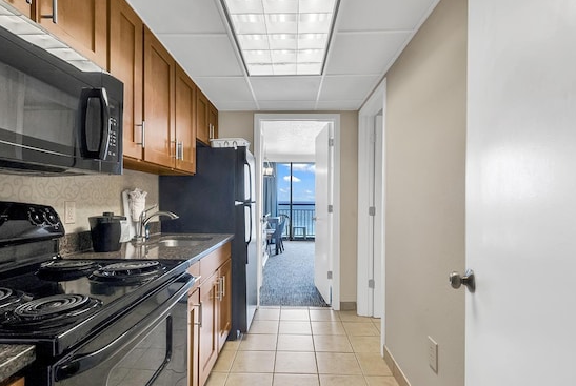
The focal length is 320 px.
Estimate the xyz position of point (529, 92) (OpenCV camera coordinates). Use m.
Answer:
(0.53, -0.22, 0.73)

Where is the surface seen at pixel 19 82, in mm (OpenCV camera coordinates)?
(-714, -293, 826)

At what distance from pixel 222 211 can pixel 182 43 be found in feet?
4.16

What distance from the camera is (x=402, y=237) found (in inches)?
82.8

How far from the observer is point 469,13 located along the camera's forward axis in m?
1.02

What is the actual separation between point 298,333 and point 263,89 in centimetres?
218

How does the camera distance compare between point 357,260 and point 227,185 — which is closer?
point 227,185

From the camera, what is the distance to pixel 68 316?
0.76m

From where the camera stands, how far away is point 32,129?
86 centimetres

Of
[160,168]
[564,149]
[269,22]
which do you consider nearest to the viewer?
[564,149]

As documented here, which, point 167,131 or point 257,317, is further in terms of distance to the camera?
point 257,317

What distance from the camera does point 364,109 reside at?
3227mm

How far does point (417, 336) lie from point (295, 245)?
6.52 meters

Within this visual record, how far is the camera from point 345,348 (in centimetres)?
255

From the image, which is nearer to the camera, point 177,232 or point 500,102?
point 500,102

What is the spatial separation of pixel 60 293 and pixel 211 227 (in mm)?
1683

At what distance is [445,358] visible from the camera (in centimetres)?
149

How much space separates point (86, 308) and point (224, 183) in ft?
6.07

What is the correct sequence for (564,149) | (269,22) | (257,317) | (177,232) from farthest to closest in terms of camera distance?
(257,317)
(177,232)
(269,22)
(564,149)

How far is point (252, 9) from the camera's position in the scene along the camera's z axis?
5.61ft

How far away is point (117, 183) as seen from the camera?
2.05m

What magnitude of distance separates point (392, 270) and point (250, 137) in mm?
2019

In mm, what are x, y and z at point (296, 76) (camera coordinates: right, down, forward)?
(60, -919, 2537)
